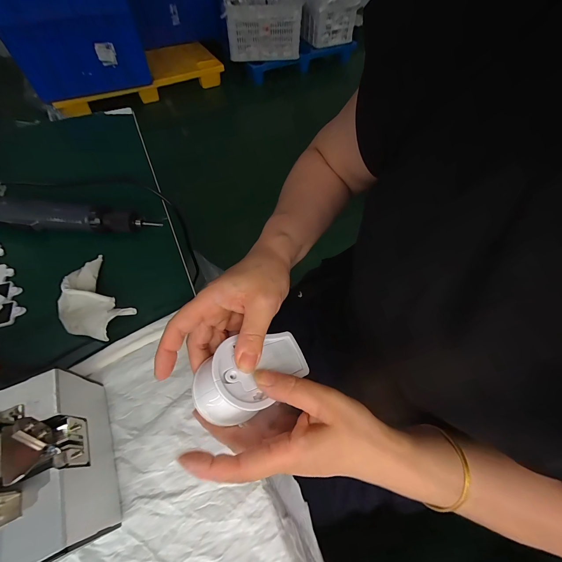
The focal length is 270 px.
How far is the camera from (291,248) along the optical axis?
0.897 feet

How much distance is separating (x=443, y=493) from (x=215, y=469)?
0.594ft

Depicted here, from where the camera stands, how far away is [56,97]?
60.66 inches

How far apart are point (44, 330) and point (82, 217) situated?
6.22 inches

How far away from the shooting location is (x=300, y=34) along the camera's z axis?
191.5cm

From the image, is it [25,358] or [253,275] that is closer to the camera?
[253,275]

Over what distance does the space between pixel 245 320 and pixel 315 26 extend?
8.697 ft

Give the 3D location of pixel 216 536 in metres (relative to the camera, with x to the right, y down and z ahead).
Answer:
(-0.055, 0.218, 0.233)

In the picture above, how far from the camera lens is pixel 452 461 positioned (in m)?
0.22

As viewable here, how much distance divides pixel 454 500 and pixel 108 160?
37.07 inches

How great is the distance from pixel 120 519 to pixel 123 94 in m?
2.14

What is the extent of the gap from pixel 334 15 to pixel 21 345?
2.64 meters

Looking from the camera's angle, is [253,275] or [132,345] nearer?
[253,275]

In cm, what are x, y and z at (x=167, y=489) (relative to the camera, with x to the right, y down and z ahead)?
(-10.4, 19.0, 24.9)

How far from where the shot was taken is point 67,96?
61.22 inches

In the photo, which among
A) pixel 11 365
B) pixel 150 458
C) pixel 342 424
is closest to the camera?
pixel 342 424

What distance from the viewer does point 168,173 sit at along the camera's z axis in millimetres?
1374

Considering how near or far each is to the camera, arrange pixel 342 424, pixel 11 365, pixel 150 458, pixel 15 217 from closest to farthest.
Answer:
1. pixel 342 424
2. pixel 150 458
3. pixel 11 365
4. pixel 15 217

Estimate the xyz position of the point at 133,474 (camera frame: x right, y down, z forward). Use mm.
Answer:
(-136, 179, 253)

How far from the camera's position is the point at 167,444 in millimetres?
265

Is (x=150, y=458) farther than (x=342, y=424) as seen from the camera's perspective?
Yes

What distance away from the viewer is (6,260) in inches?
14.65

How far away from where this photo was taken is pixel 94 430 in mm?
266
